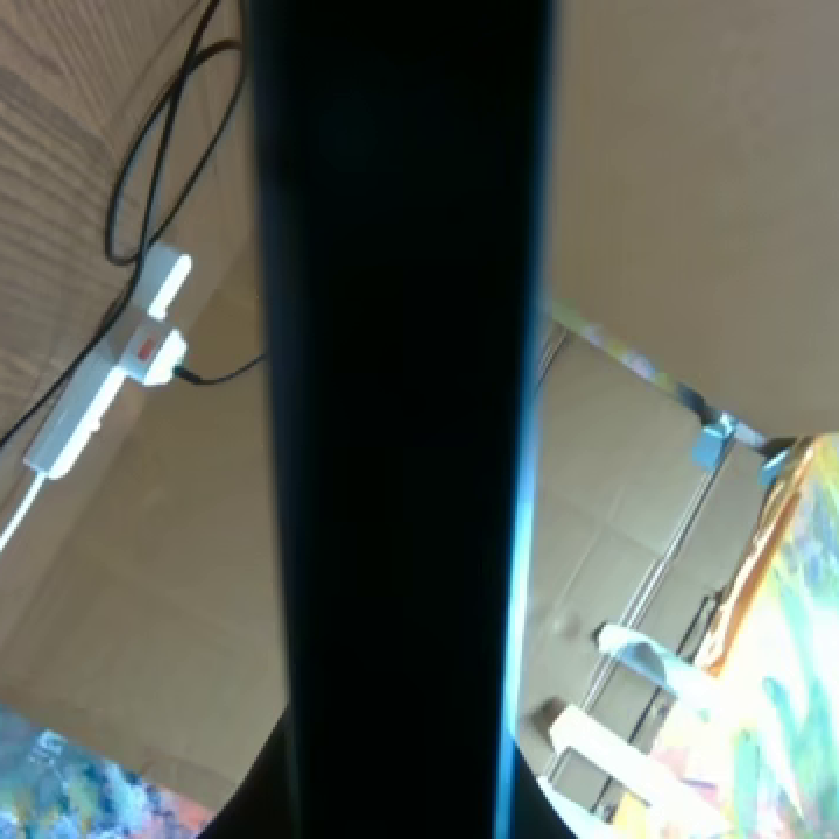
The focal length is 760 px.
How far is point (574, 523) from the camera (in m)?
1.085
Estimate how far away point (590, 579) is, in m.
1.090
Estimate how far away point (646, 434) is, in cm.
109.9
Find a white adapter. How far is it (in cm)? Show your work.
Location: (136, 353)
Endpoints: (59, 477), (192, 261)
Size in the image = √((192 − 59)² + (477 − 261)²) = 254 px
Physical size ≈ 20.5 cm
Depth = focal length × physical size / size in the image = 760 × 20.5 / 254 = 61.3 cm
